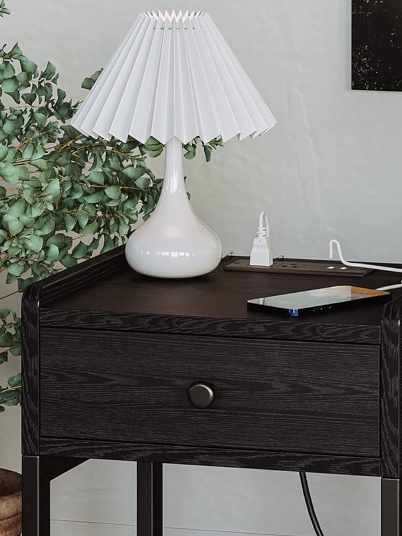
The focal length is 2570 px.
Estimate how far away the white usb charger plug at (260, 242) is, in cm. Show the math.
Edge pixels: (264, 212), (258, 267)
Actual size ≈ 8.0 cm
Size in pixels = √((264 − 258)² + (267 − 212)²) = 55 px
Distance from the camera = focal length × actual size / size in pixels = 2570 × 8.0 / 55 = 373.8 cm
